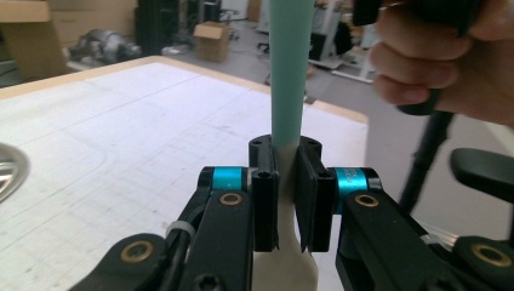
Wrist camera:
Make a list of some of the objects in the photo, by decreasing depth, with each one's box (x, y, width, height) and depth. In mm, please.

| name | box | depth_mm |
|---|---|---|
| brown cardboard box | [194, 22, 35, 40] | 2782 |
| brown cardboard box | [0, 0, 67, 81] | 1704 |
| silver metal bowl | [0, 143, 29, 59] | 267 |

